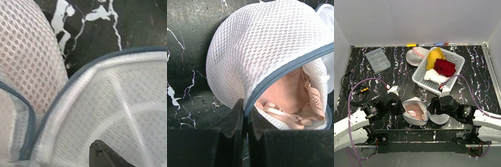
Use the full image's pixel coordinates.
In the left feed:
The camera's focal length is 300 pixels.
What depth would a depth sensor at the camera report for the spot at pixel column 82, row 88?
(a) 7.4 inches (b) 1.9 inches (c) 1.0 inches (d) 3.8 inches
a
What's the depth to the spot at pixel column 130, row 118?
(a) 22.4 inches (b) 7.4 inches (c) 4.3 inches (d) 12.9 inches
b
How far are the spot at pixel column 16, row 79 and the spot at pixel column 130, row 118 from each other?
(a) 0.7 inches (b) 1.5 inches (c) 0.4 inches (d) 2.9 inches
d
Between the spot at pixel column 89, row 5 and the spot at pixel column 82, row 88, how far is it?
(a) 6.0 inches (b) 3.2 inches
b
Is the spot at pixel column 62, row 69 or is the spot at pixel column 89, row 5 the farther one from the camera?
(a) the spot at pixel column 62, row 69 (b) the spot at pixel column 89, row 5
b
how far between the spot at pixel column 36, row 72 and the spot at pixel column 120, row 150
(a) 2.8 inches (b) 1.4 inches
a
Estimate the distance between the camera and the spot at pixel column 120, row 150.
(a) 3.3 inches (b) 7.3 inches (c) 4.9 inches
b
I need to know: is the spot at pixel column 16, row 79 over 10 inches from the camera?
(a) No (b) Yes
a
